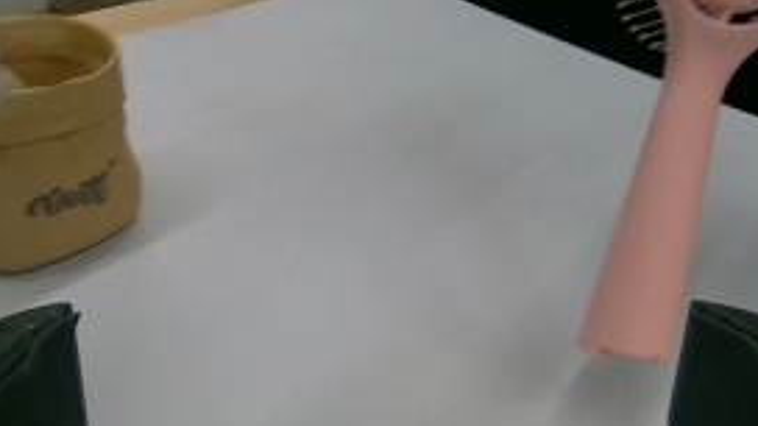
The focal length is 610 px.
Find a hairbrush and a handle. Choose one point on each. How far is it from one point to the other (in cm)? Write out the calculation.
Hairbrush: at (709, 20), depth ~ 19.7 cm
Handle: at (639, 299), depth ~ 20.1 cm
Gap across the image ~ 9.4 cm
Depth gap = 20.1 - 19.7 = 0.4 cm
Total distance = sqrt(gap across the image**2 + depth gap**2) = sqrt(9.4**2 + 0.4**2) = 9.4 cm
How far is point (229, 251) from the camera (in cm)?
27.1
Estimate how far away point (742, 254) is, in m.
0.305
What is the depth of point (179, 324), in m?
0.237
